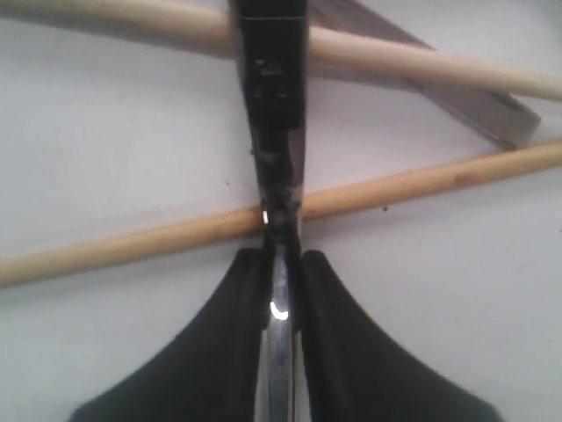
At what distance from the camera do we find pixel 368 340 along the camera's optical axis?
0.281 ft

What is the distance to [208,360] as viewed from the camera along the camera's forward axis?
76 mm

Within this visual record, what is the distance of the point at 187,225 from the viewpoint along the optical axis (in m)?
0.116

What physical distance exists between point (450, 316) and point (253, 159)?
77 mm

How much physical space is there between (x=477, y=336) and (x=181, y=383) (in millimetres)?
102

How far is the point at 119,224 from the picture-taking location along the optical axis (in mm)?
116

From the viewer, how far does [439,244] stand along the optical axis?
12.4 cm

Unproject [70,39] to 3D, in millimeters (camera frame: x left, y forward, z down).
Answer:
(49, 102, -36)

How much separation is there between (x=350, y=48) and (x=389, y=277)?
65 millimetres

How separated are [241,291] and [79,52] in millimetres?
68

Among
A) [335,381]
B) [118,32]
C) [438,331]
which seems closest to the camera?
[335,381]

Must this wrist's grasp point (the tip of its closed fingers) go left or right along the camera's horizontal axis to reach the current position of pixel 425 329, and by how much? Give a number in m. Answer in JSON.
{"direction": "right", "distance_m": 0.045}

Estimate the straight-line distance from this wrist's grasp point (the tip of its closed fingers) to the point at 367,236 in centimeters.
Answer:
3.2

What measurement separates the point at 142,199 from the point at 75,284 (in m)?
0.032

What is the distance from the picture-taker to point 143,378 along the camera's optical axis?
0.232ft

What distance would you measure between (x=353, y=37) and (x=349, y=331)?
67mm

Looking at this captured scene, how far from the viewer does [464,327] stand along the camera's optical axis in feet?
0.435

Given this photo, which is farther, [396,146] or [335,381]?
[396,146]

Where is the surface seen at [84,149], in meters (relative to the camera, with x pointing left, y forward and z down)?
(0.049, 0.110, -0.011)

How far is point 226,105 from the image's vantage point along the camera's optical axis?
10.8 cm

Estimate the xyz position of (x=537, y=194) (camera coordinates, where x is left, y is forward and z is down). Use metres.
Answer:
(-0.071, 0.121, 0.000)

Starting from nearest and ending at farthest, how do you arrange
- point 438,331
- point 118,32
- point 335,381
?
1. point 335,381
2. point 118,32
3. point 438,331

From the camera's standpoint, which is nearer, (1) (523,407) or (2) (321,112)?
(2) (321,112)

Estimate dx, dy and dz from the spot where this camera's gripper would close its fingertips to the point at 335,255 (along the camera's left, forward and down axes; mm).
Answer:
(-16, 2, -14)

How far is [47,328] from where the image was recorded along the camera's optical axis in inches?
4.92

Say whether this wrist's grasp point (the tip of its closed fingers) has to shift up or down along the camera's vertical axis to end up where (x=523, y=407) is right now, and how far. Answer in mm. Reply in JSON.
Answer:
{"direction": "down", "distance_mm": 39}

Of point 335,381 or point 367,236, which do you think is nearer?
point 335,381
